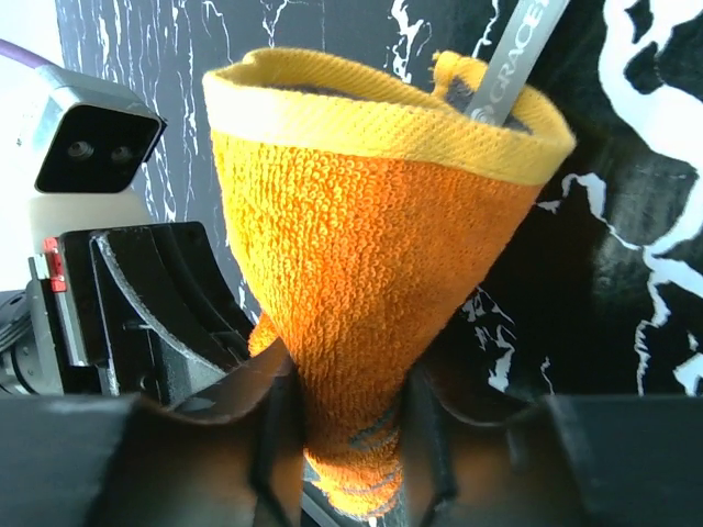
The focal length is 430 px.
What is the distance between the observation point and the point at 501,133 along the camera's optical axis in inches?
2.85

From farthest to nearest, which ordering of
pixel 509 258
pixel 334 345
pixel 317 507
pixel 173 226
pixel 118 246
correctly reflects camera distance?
pixel 317 507
pixel 173 226
pixel 118 246
pixel 509 258
pixel 334 345

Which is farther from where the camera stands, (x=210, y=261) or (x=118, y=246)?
(x=210, y=261)

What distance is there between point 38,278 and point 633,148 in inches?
7.46

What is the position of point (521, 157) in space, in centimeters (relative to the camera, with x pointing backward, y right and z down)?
(-7.6, 3.0, -2.0)

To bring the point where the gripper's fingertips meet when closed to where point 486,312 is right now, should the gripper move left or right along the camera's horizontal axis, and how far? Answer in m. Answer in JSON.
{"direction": "right", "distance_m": 0.042}

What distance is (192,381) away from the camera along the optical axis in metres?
0.160

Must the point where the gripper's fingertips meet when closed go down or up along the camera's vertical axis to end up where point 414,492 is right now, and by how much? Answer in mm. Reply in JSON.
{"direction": "down", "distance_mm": 25}

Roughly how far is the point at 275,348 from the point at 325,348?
0.067ft

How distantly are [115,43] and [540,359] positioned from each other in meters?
0.444

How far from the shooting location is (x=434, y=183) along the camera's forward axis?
0.246 feet

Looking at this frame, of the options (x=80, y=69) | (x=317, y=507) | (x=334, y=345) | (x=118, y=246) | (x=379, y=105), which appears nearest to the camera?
(x=379, y=105)

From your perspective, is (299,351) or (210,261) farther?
(210,261)

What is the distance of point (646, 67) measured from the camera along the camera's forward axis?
0.303 ft

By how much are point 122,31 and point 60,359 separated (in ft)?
1.073

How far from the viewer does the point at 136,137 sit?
0.587ft

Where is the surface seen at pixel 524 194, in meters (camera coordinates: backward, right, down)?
(-0.083, 0.033, -0.014)

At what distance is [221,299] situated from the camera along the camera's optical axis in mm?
187

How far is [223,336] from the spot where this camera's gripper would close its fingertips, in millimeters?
57

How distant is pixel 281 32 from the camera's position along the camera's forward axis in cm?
19.2

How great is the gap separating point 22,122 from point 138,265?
69mm

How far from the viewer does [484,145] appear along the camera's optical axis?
73 millimetres

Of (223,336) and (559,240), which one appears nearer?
(559,240)

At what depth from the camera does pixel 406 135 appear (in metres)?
0.070

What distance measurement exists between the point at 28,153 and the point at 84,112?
0.029m

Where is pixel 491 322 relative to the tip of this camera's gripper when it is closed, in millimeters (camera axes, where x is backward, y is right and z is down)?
(17, 43, -3)

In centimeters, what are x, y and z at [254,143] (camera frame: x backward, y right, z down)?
(-7.7, -1.8, -2.2)
